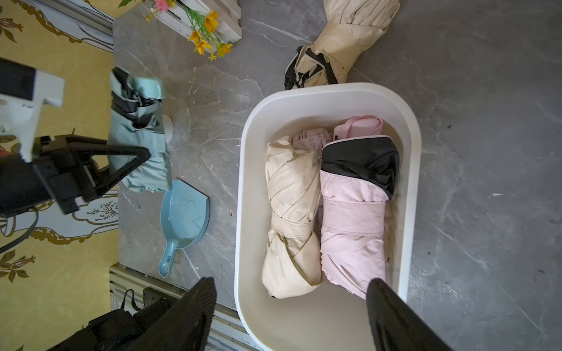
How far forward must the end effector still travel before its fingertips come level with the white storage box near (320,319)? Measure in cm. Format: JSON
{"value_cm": 7.6}

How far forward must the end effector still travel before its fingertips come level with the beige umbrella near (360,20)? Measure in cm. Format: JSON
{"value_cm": 22.4}

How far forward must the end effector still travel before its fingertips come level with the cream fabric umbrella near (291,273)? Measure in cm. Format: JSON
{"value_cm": 8.8}

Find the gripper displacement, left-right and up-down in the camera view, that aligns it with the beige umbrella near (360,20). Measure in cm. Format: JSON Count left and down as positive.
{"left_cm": -8.4, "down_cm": -13.8}

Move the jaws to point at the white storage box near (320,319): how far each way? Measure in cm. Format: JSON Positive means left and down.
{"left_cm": -3.9, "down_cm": 15.7}

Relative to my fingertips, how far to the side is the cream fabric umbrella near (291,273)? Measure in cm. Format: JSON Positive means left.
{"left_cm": -0.4}

